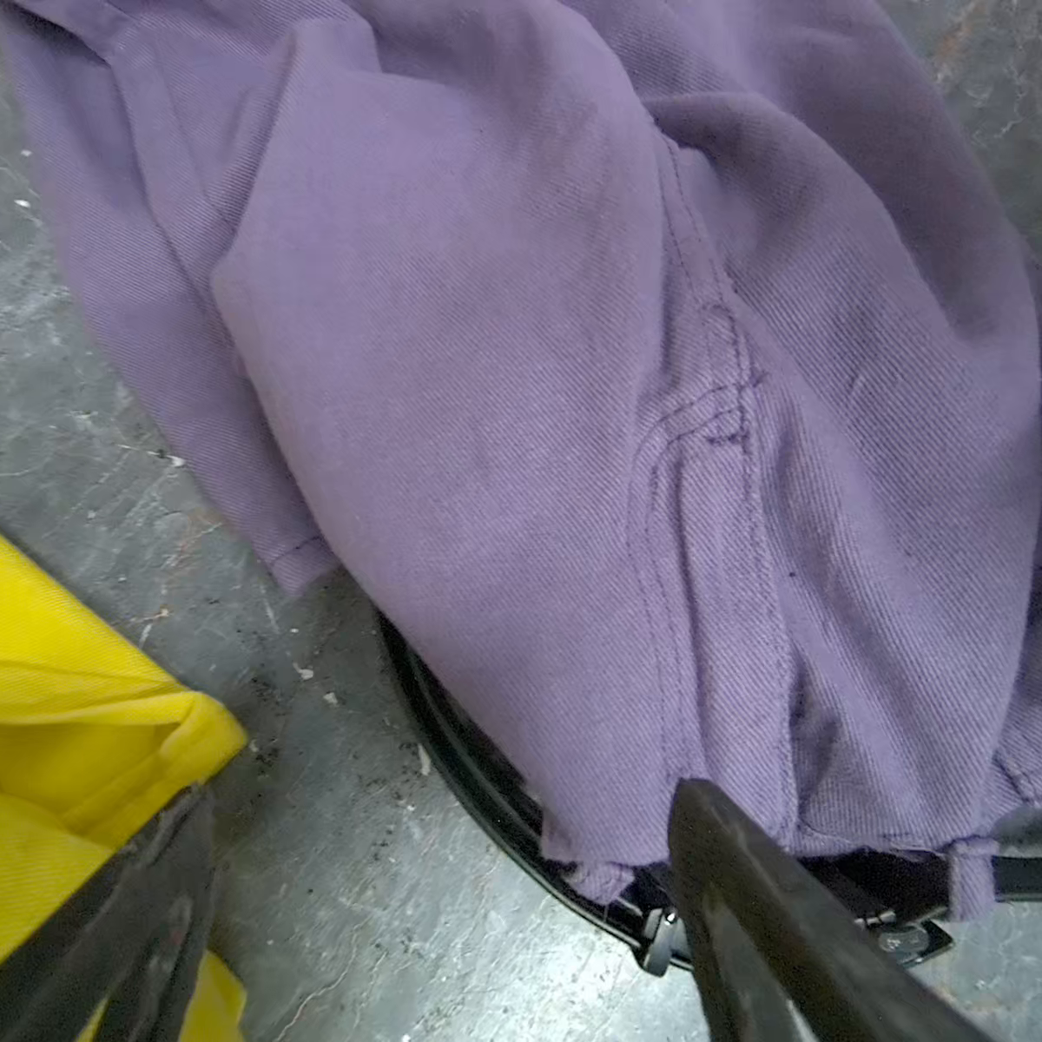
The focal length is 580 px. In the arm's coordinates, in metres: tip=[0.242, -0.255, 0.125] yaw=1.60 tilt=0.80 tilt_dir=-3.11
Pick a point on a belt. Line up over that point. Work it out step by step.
Belt: pixel (458, 768)
Going straight down, the gripper lands at: (445, 769)
Gap right in the picture ~ 0.004 m
Gap up in the picture ~ 0.000 m
Picture right, in the arm's axes = (cos(yaw), sin(yaw)) = (cos(1.60), sin(1.60)) = (-0.029, 1.000)
Picture up, in the arm's axes = (-sin(yaw), cos(yaw)) = (-1.000, -0.029)
Move = gap right * picture right + gap up * picture up = 0.004 * (-0.029, 1.000) + 0.000 * (-1.000, -0.029) = (0.000, 0.004) m
New position = tip + move = (0.242, -0.255) + (0.000, 0.004) = (0.242, -0.251) m
Length of the move = sqrt(0.000**2 + 0.004**2) = 0.004 m
Lined up to begin with (within 0.02 m)? 0.004 < 0.02, so yes
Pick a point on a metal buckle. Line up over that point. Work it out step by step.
Metal buckle: pixel (663, 939)
Going straight down, the gripper lands at: (445, 769)
Gap right in the picture ~ 0.062 m
Gap up in the picture ~ -0.041 m
Picture right, in the arm's axes = (cos(yaw), sin(yaw)) = (cos(1.60), sin(1.60)) = (-0.029, 1.000)
Picture up, in the arm's axes = (-sin(yaw), cos(yaw)) = (-1.000, -0.029)
Move = gap right * picture right + gap up * picture up = 0.062 * (-0.029, 1.000) + (-0.041) * (-1.000, -0.029) = (0.039, 0.063) m
New position = tip + move = (0.242, -0.255) + (0.039, 0.063) = (0.281, -0.192) m
Length of the move = sqrt(0.039**2 + 0.063**2) = 0.074 m
Lined up to begin with (within 0.02 m)? 0.074 >= 0.02, so no
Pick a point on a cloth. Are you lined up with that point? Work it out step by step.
Cloth: pixel (512, 361)
Going straight down, the gripper lands at: (445, 769)
Gap right in the picture ~ 0.019 m
Gap up in the picture ~ 0.101 m
Picture right, in the arm's axes = (cos(yaw), sin(yaw)) = (cos(1.60), sin(1.60)) = (-0.029, 1.000)
Picture up, in the arm's axes = (-sin(yaw), cos(yaw)) = (-1.000, -0.029)
Move = gap right * picture right + gap up * picture up = 0.019 * (-0.029, 1.000) + 0.101 * (-1.000, -0.029) = (-0.102, 0.016) m
New position = tip + move = (0.242, -0.255) + (-0.102, 0.016) = (0.140, -0.239) m
Length of the move = sqrt((-0.102)**2 + 0.016**2) = 0.103 m
Lined up (within 0.02 m)? 0.103 >= 0.02, so no
